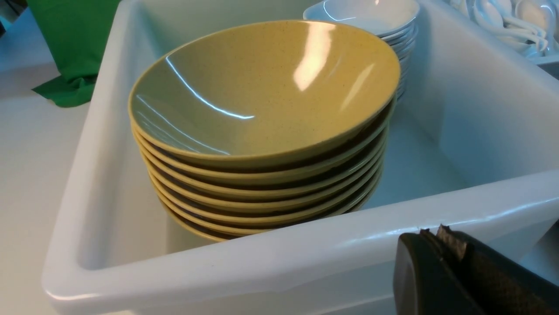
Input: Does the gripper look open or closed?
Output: The gripper looks closed, with its dark fingertips together.
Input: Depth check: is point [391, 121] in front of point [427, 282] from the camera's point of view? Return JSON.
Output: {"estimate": false}
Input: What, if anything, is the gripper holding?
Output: Nothing
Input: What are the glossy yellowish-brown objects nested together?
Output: They are a stack of bowls.
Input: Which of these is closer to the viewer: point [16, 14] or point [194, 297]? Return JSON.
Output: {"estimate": "point [194, 297]"}
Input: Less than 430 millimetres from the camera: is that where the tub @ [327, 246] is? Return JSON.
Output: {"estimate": true}
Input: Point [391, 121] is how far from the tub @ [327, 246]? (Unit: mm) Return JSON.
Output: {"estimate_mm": 356}
